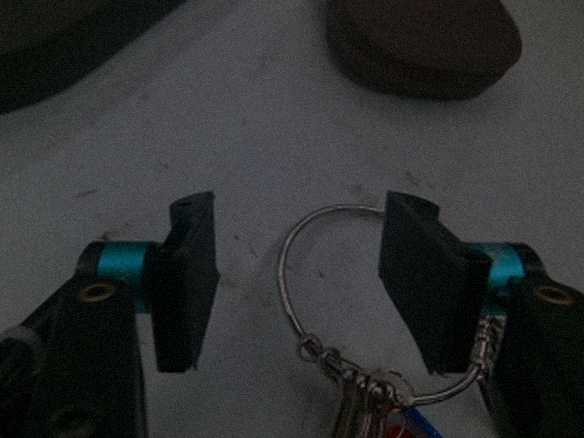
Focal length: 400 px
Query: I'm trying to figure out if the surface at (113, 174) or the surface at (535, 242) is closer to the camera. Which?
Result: The surface at (113, 174)
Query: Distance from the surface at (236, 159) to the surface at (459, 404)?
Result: 138 mm
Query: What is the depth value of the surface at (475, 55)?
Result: 215 mm
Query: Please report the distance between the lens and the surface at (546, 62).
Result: 278 mm
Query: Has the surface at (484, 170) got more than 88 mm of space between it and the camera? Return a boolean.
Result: True
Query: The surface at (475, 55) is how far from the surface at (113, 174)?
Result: 192 mm
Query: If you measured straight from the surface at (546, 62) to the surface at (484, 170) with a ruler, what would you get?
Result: 121 mm
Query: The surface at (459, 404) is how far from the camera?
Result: 159 mm
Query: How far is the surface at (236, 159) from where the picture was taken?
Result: 185 mm
